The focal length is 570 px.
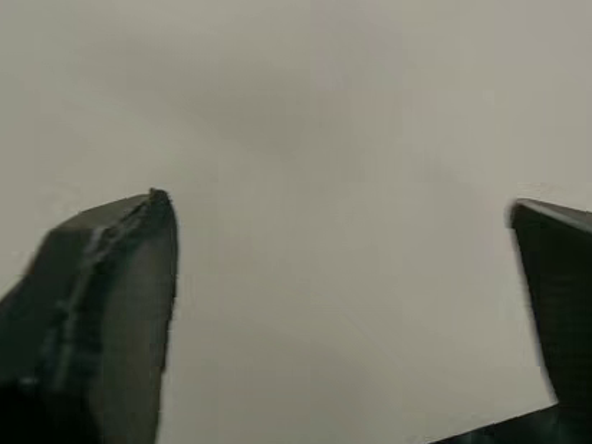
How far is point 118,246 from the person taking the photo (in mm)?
68

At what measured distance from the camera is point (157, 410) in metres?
0.08

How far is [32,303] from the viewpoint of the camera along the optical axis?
6.1 centimetres

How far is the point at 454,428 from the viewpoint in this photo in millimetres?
139

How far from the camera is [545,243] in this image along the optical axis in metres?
0.09

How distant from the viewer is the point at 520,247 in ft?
0.31

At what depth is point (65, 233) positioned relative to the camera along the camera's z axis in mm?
70
